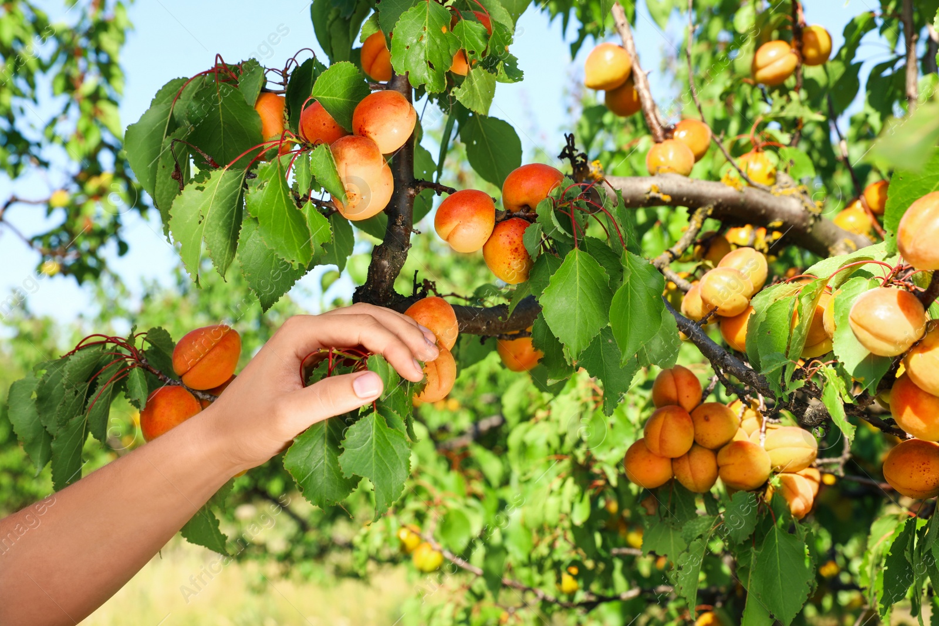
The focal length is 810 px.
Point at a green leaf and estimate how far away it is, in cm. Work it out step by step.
Pixel: (577, 301)
Edge pixels: (571, 358), (582, 251)
Span in pixels = √((582 - 571)² + (358 - 251)²) = 108 px
Actual span ≈ 6.0 cm
Distance from the camera = focal length × actual span / span in pixels = 810 × 6.0 / 108 = 45.0 cm
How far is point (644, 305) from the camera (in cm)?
45.3
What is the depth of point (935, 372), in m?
0.444
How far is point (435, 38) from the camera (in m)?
0.474
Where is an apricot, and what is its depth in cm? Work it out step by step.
Pixel: (361, 178)
Edge pixels: (354, 135), (369, 217)
Span in pixels = √((369 - 354)² + (217 - 135)²) = 83 px
Actual span ≈ 4.8 cm
Distance from the camera = focal length × actual span / span in pixels = 810 × 4.8 / 83 = 46.8 cm
